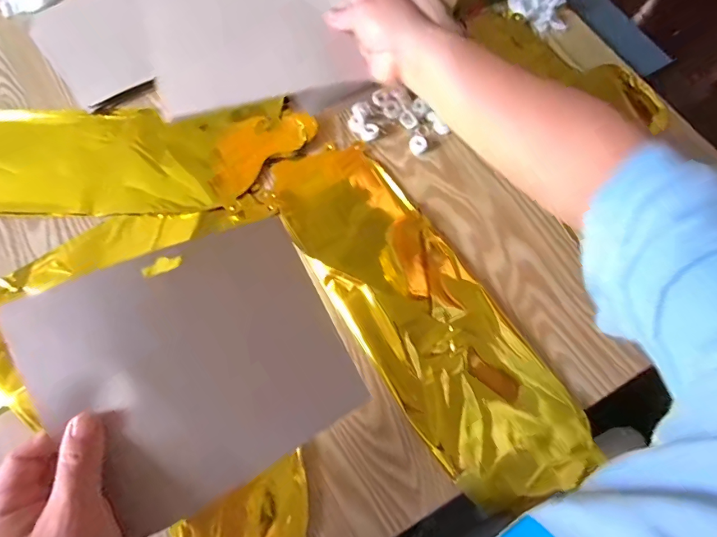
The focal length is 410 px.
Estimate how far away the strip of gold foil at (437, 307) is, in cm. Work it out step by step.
Endpoints: (301, 157), (555, 494)
Actual size ~ 40.9 cm
Size in pixels = sqrt((555 - 301)**2 + (494 - 157)**2) = 422 px
Depth = focal length * actual size / size in pixels = 410 * 40.9 / 422 = 39.7 cm
